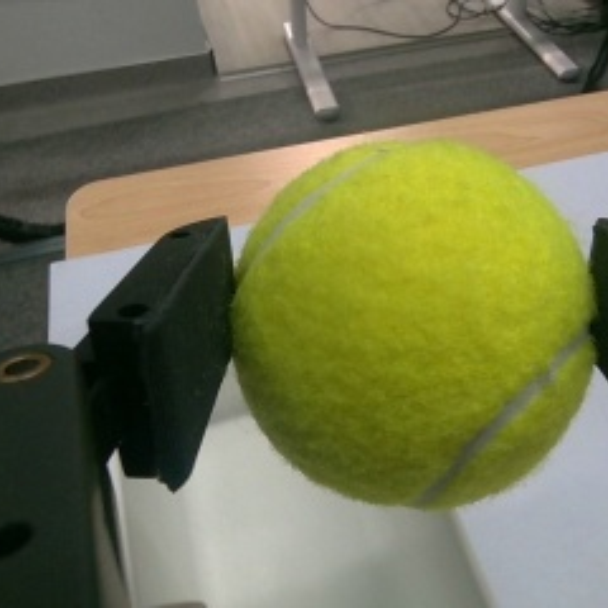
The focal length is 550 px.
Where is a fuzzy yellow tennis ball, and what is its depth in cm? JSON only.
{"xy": [414, 305], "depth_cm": 8.7}
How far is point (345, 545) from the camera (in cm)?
24.5
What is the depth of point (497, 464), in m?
0.094
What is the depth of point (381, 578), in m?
0.237
